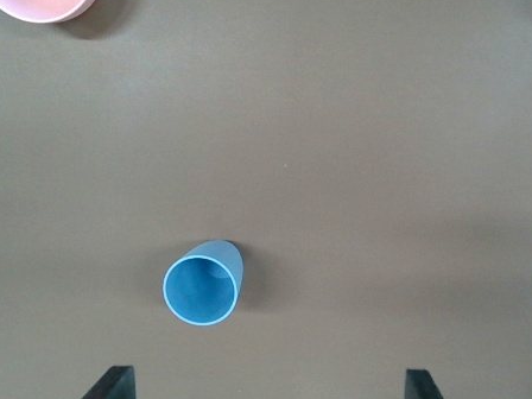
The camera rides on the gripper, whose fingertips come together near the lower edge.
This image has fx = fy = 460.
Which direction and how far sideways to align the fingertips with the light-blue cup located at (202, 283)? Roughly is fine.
11 cm to the left
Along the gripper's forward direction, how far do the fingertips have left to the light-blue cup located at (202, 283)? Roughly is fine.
39 cm
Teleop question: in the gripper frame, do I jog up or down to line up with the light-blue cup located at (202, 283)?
down
